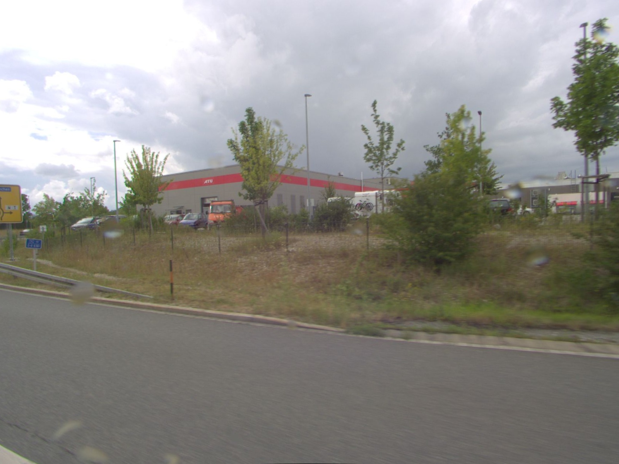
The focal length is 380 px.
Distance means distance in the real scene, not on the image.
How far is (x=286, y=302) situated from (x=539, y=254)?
684 cm

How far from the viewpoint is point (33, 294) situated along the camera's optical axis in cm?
1033

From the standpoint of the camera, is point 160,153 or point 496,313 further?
point 160,153

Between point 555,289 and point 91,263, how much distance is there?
16999mm

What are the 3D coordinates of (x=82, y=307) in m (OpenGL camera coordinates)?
(-5.04, -1.61, -8.41)

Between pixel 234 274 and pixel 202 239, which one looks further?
pixel 202 239

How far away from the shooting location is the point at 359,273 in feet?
31.2

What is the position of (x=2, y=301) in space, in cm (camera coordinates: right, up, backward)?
(-739, -162, -911)

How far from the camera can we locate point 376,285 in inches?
387

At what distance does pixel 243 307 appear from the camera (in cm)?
781

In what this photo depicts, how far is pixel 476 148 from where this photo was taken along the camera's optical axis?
12.3 meters

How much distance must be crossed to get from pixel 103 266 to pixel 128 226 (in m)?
16.3

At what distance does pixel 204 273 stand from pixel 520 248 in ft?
30.0

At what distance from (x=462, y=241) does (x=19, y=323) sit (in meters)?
10.2

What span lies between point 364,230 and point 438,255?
7254 millimetres

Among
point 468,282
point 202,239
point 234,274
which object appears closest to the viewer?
point 468,282

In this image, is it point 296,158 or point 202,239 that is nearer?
point 296,158

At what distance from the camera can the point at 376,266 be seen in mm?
11262

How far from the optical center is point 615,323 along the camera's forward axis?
6.39 m

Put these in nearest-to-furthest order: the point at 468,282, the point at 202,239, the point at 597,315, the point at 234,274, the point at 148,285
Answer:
the point at 597,315 < the point at 468,282 < the point at 148,285 < the point at 234,274 < the point at 202,239

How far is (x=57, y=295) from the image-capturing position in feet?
33.1

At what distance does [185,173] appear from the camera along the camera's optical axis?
5165cm

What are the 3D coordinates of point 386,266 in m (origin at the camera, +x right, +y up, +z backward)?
(2.31, -1.00, -11.43)
